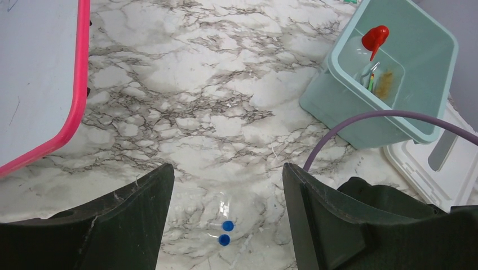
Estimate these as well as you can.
Left or right: which way does the blue cap at 228,224 travel to reach the whiteboard at 44,25 in this shot?
Answer: left
If the gripper moves 2 cm straight forward, do its fingertips undershoot the position level with the blue cap at 228,224? (yes/no)
Answer: yes
Does the gripper undershoot the whiteboard at 44,25 with its fingertips when it advances 4.3 cm in its pointing direction? (yes/no)
Answer: yes
If the blue cap at 228,224 were slid to the whiteboard at 44,25, which way would it move in the image, down or up?
Answer: up
